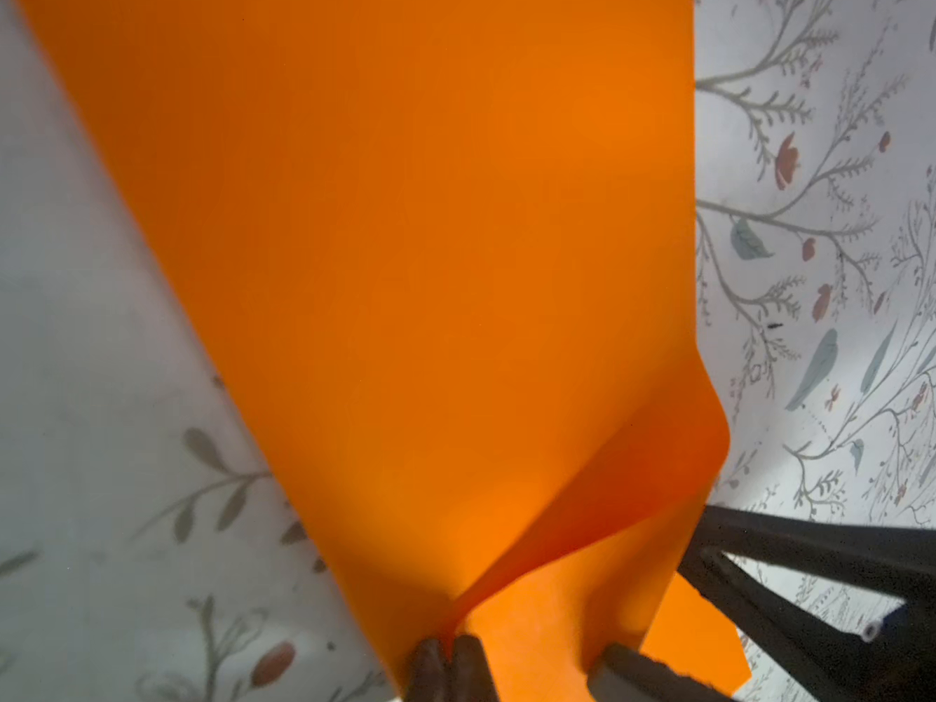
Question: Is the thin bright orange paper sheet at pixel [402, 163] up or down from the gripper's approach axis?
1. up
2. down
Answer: 1

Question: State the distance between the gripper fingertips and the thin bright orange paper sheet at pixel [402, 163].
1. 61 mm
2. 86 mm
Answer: 2

